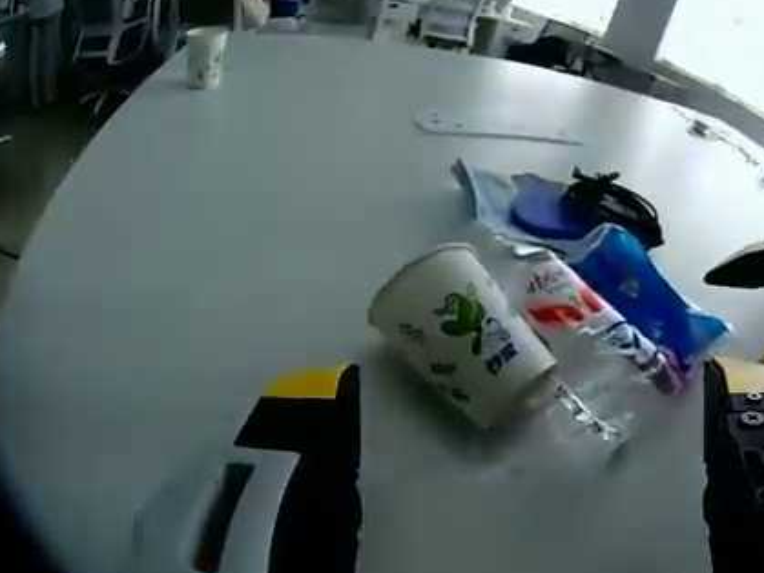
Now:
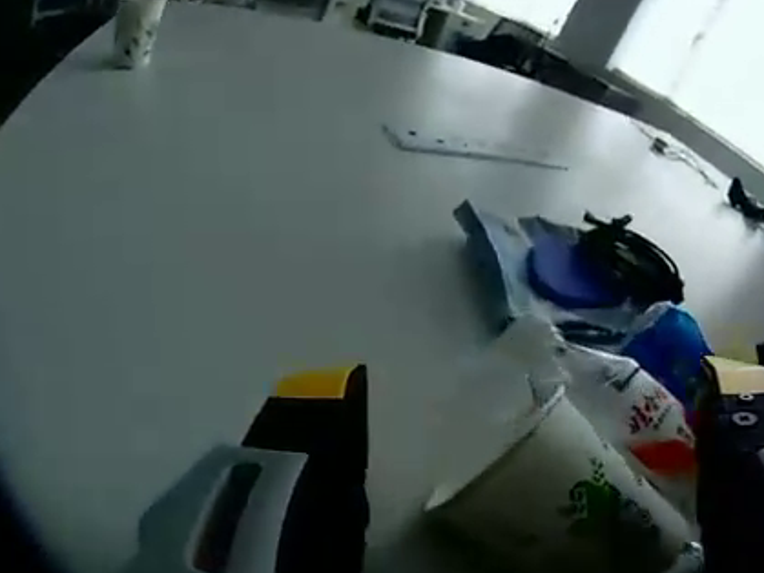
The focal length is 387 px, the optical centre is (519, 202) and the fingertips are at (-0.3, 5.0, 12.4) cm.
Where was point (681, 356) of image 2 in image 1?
[626, 274]
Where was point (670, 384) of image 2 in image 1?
[613, 298]
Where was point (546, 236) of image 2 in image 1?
[533, 187]
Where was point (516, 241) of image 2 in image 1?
[505, 191]
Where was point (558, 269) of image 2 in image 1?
[536, 208]
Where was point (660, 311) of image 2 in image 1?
[605, 230]
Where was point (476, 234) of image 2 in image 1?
[466, 184]
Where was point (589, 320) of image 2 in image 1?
[556, 246]
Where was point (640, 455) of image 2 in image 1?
[535, 312]
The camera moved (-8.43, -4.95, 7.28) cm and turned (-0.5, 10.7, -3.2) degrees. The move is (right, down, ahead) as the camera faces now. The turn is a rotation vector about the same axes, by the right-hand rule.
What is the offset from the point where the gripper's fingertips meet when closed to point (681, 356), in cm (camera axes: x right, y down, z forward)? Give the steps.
In image 1: (626, 274)
Lens distortion: too large to triangulate
Depth ≈ 23.5 cm
Right of the camera ≈ 11.1 cm
Down from the camera ≈ 10.6 cm
From the fingertips = (right, down, depth) − fingertips = (11.1, 10.6, 23.5) − (-0.3, 5.0, 12.4) = (11.4, 5.6, 11.1) cm
Would the fingertips close on that exact spot? no
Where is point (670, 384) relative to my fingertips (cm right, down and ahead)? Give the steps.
In image 1: (613, 298)
Lens distortion: too large to triangulate
Depth ≈ 22.8 cm
Right of the camera ≈ 10.2 cm
Down from the camera ≈ 12.3 cm
From the fingertips = (right, down, depth) − fingertips = (10.2, 12.3, 22.8) − (-0.3, 5.0, 12.4) = (10.5, 7.3, 10.4) cm
Would the fingertips close on that exact spot? no
